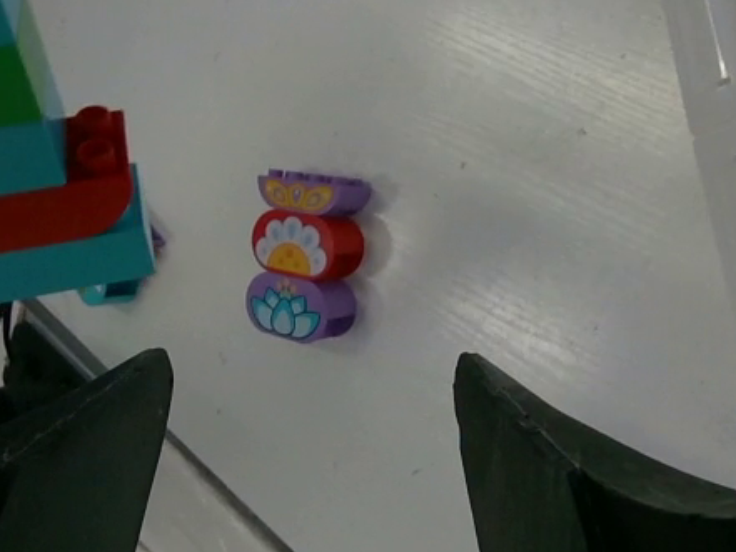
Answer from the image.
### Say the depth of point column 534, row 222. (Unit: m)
0.342

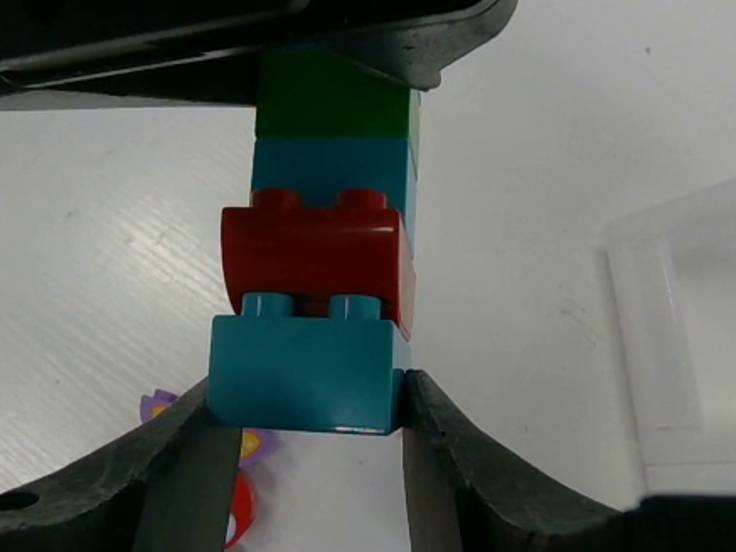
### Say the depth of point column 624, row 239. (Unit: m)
0.334

